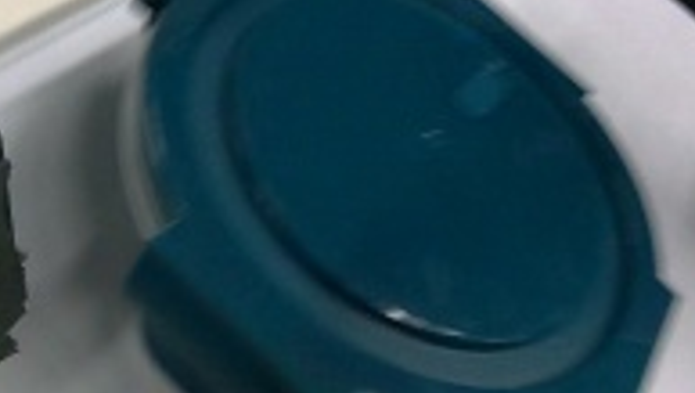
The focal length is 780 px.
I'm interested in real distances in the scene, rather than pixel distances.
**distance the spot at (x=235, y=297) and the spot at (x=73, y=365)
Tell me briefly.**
Roughly 72 millimetres.

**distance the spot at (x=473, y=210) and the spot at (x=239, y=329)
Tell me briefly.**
Roughly 71 millimetres.

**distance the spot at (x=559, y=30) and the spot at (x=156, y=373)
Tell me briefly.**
Roughly 284 millimetres.

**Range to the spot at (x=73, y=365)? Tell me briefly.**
Roughly 199 millimetres.

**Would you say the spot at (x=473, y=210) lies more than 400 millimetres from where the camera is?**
no

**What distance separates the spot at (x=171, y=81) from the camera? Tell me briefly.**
172 millimetres from the camera.

